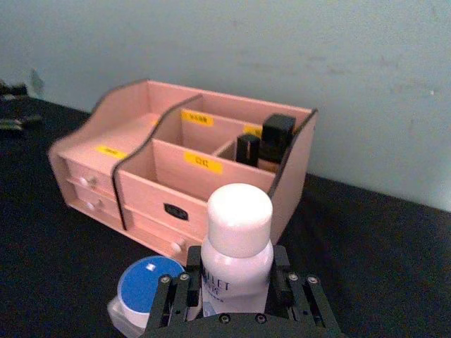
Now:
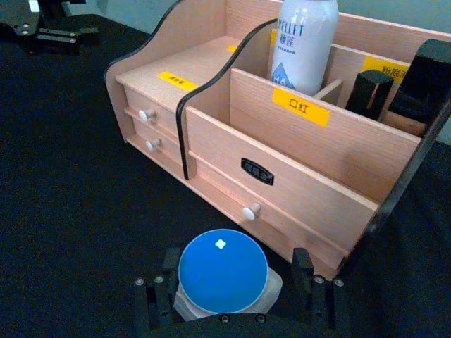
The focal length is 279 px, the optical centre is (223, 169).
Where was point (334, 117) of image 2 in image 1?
[225, 167]
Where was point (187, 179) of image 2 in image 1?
[126, 229]
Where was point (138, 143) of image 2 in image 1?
[80, 205]
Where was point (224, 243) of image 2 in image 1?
[153, 266]
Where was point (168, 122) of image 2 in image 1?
[106, 185]
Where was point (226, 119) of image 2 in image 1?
[152, 177]
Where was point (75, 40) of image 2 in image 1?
[21, 127]
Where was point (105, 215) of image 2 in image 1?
[52, 270]
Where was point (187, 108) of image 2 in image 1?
[120, 171]
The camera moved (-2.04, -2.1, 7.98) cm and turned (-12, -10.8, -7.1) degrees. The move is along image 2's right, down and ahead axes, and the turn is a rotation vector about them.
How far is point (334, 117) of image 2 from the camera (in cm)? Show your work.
Match in image 1: (225, 167)
Lens distortion: small
With the camera's turn undone = (225, 167) rotated by (12, 10.8, 7.1) degrees = (283, 111)
Disparity in x = 283 - 334 = -51 px
Pixels from centre = 283 - 223 = 60 px
Depth = (focal length * move right - pixels from centre * move ahead) / disparity = (279 * (-2.04) - 60 * 7.98) / (-51) = (-569.16 - 478.8) / (-51) = -1047.96 / (-51) = 20.5 cm
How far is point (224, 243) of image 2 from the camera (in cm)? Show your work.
Match in image 1: (153, 266)
Lens distortion: small
With the camera's turn undone = (153, 266) rotated by (12, 10.8, 7.1) degrees = (202, 197)
Disparity in y = 197 - 243 = -46 px
Pixels from centre = 197 - 169 = 28 px
Depth = (focal length * move down - pixels from centre * move ahead) / disparity = (279 * (-2.1) - 28 * 7.98) / (-46) = (-585.9 - 223.44) / (-46) = -809.34 / (-46) = 17.6 cm
